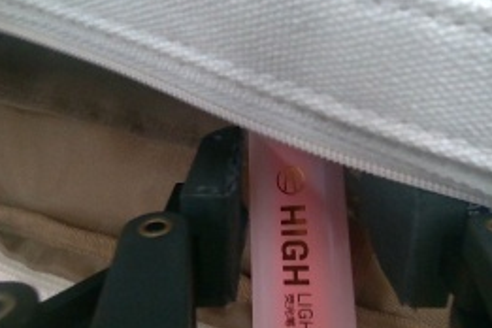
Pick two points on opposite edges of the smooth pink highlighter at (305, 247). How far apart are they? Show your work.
Actual size ~ 2.0 cm
Edges: (251, 249), (347, 246)
Size in the image = sqrt((347 - 251)**2 + (249 - 246)**2) = 96 px
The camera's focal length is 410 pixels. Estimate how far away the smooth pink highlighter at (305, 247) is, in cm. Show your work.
Depth = focal length * actual size / size in the image = 410 * 2.0 / 96 = 8.5 cm
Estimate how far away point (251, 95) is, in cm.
6.9
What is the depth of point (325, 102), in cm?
6.6
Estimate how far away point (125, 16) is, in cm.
6.9
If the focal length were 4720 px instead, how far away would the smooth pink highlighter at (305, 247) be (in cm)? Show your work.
Depth = focal length * actual size / size in the image = 4720 * 2.0 / 96 = 98.3 cm
